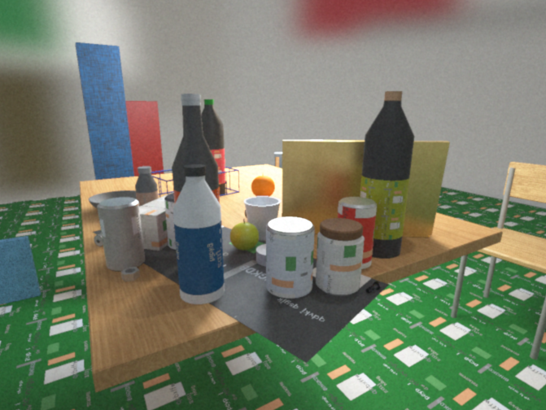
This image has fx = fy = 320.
Operator: What's the depth to the bottle at (198, 239) in inches? Digits only.
Robot: 17.9
Operator: What's the depth to the jar at (339, 256) in inches? Digits only.
Robot: 18.9
Operator: What's the depth to the can at (121, 233) in inches? Digits only.
Robot: 21.9
Operator: What's the depth to the spot at pixel (321, 276) in inches? Digits only.
Robot: 20.0
Operator: What's the depth to the spot at pixel (366, 242) in inches? Digits only.
Robot: 22.4
Operator: What's the depth to the spot at pixel (429, 184) in inches? Digits only.
Robot: 27.2
Operator: What's the 3D distance the jar at (339, 256) to the can at (121, 233) in inches? Digits only.
Robot: 14.4
Operator: Is the spot at pixel (345, 204) in front of the spot at pixel (347, 260), as seen from the camera?
Robot: no
